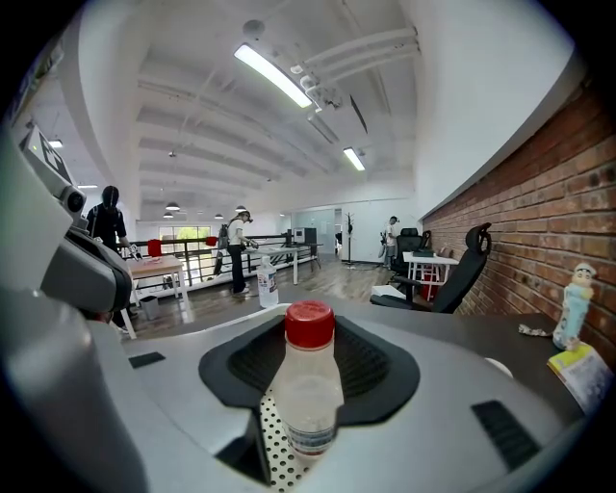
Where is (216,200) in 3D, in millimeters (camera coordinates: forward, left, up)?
(5668, 4166, 2008)

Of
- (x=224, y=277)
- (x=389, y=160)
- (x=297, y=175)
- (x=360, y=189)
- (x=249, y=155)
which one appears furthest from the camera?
(x=297, y=175)

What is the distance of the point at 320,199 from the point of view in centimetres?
558.4

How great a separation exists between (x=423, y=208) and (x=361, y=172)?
2836mm

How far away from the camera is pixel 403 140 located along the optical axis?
252.3cm

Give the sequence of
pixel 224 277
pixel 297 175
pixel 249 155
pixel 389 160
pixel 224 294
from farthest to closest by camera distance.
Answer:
1. pixel 297 175
2. pixel 249 155
3. pixel 389 160
4. pixel 224 277
5. pixel 224 294

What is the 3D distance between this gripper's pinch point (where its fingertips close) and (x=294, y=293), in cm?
60.1

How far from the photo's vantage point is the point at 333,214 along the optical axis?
5.37 metres

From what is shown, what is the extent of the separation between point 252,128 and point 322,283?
376.1 cm

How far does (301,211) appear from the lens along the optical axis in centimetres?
586.6

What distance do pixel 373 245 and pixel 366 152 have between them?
2858 mm

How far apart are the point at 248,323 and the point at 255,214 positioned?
19.810 feet

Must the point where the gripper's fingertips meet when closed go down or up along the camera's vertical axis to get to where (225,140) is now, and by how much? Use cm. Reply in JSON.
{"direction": "up", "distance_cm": 276.3}

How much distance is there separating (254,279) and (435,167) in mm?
4006

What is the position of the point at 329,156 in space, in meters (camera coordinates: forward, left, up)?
(4.207, -0.642, 2.868)

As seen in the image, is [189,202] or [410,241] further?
[189,202]

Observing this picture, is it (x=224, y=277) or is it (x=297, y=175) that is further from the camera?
(x=297, y=175)

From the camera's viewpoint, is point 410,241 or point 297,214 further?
point 297,214

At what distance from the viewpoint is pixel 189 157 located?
3.33 metres

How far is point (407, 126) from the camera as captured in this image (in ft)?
6.75

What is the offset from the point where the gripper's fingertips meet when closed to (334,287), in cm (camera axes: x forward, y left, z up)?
(272.2, -50.6, -78.4)

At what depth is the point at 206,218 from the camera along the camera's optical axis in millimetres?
5468

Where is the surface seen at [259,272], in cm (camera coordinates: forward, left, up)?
(53.5, 19.3, -10.5)

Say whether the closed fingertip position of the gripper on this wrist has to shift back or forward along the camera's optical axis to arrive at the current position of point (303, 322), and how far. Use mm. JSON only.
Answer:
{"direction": "back", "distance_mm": 21}

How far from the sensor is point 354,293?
249.1 cm

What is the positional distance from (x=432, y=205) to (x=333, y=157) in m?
3.49

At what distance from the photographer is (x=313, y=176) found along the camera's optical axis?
5.68m
